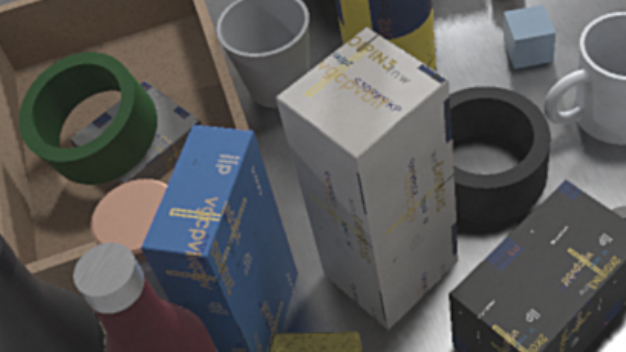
Input: From this vantage point, how far off is the mug at x=616, y=97?
[A] 68.9 cm [B] 97.0 cm
Output: A
Input: Which of these is closer to the viewer: point x=189, y=94 or the box at x=375, y=172?
[A] the box at x=375, y=172 [B] point x=189, y=94
Output: A
Input: What's the depth to point x=117, y=130?
[A] 36.9 cm [B] 9.8 cm [C] 71.3 cm [D] 19.1 cm
Output: C
